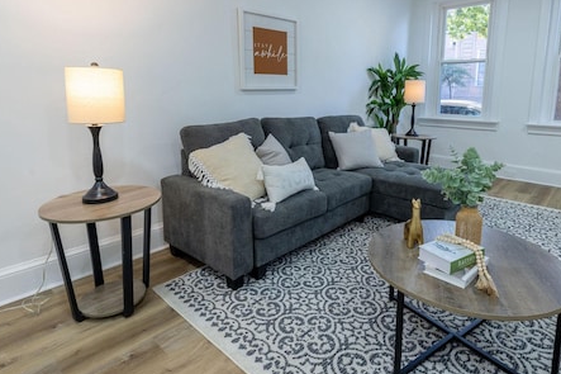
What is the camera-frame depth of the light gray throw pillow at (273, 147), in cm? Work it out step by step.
Edge pixels: (266, 136), (289, 163)
Real size parallel to the image plane ≈ 26.9 cm
Apparent size = √((289 - 266)² + (163 - 136)²) = 35 px
Focal length ≈ 340 px
Distance = focal length · real size / apparent size = 340 · 26.9 / 35 = 261.3 cm
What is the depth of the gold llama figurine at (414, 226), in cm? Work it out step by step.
Edge pixels: (412, 199), (413, 248)
Real size parallel to the image plane ≈ 23.2 cm
Apparent size = √((413 - 412)² + (248 - 199)²) = 49 px
Distance = focal length · real size / apparent size = 340 · 23.2 / 49 = 161.0 cm
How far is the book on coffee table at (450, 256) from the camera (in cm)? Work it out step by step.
Edge pixels: (418, 248), (476, 263)
Real size parallel to the image plane ≈ 24.1 cm
Apparent size = √((476 - 418)² + (263 - 248)²) = 60 px
Distance = focal length · real size / apparent size = 340 · 24.1 / 60 = 136.6 cm
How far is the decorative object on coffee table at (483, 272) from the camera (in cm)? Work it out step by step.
Edge pixels: (450, 234), (497, 296)
Real size parallel to the image plane ≈ 30.8 cm
Apparent size = √((497 - 450)² + (296 - 234)²) = 78 px
Distance = focal length · real size / apparent size = 340 · 30.8 / 78 = 134.3 cm
